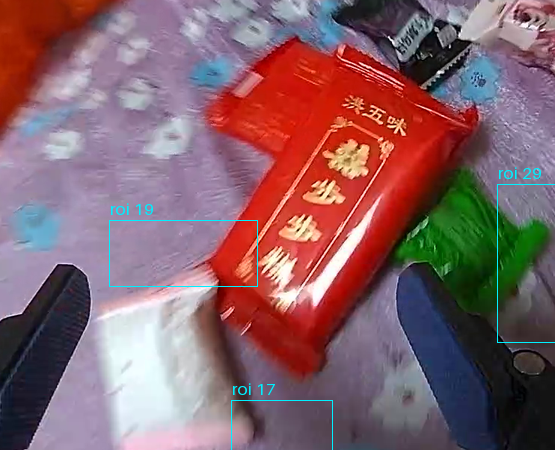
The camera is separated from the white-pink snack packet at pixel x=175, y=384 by 15.6 cm.
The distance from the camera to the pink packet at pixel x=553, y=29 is 16.0 cm.
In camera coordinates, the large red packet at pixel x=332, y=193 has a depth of 15.9 cm.
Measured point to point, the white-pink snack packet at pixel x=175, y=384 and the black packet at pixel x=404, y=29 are 17.5 cm apart.
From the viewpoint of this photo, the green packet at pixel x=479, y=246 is 14.6 cm away.
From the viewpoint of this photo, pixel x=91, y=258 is 20.4 cm away.
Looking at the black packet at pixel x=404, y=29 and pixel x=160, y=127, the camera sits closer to the black packet at pixel x=404, y=29.
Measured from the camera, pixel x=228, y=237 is 17.5 cm away.
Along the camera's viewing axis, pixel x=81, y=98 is 24.8 cm out.
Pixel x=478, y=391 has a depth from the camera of 7.4 cm.
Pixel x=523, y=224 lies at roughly 15.9 cm from the camera.
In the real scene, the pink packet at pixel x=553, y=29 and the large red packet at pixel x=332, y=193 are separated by 12.2 cm, point to point.
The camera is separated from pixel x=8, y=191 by 23.4 cm.
